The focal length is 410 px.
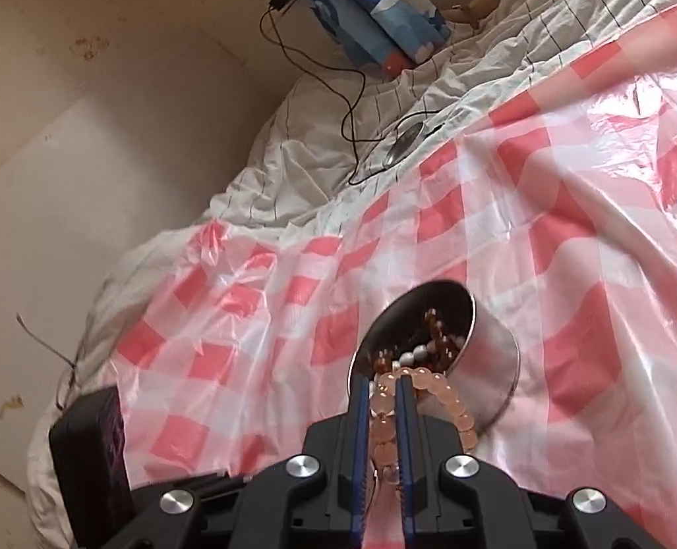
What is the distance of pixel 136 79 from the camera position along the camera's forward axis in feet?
3.21

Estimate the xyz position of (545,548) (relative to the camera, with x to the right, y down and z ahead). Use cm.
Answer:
(3.8, 5.3, 5.7)

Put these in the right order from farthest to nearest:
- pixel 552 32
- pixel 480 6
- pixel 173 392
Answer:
pixel 480 6
pixel 552 32
pixel 173 392

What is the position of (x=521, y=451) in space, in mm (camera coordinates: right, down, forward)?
(87, 87, 169)

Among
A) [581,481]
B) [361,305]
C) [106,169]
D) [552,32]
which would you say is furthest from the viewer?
[106,169]

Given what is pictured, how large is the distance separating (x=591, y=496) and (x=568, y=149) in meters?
0.28

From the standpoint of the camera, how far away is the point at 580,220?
0.744ft

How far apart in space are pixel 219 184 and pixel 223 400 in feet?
2.43

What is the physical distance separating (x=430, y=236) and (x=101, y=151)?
0.89 meters

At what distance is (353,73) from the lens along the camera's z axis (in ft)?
2.96

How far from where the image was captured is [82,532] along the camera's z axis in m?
0.12

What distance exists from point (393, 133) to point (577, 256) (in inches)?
22.93

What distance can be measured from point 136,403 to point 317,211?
0.52 metres

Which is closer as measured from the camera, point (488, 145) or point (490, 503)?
point (490, 503)

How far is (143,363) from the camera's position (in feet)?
1.55

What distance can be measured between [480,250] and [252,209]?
545 mm

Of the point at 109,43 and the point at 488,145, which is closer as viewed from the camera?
the point at 488,145

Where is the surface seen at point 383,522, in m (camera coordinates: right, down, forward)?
(0.023, 0.145, 0.204)

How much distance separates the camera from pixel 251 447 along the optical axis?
38.2cm

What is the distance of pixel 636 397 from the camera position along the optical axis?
0.372ft

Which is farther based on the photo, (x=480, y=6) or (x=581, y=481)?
(x=480, y=6)

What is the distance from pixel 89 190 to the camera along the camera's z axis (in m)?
0.82

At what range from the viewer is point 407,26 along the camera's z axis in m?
0.78
